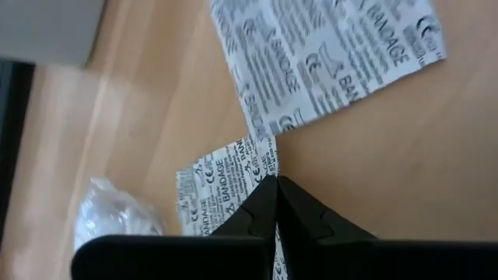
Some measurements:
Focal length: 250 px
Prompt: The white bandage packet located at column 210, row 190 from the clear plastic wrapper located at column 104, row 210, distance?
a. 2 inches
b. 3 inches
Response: b

